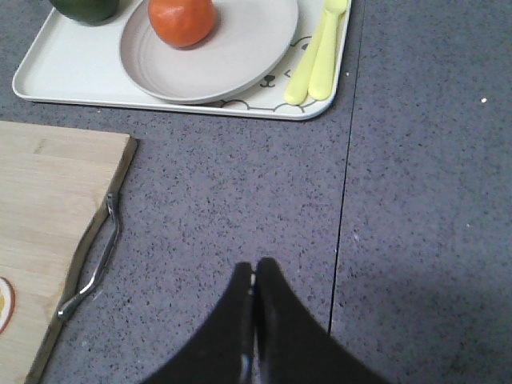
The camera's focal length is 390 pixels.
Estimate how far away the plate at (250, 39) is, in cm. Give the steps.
Physical size ≈ 18.4 cm
Edge pixels: (119, 52), (286, 52)
Size in pixels = 286 − 119 = 167 px
Depth = focal length × physical size ÷ size in pixels = 390 × 18.4 ÷ 167 = 43.0 cm
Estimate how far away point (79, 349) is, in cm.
32.3
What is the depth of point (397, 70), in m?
0.386
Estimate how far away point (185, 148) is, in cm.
39.4
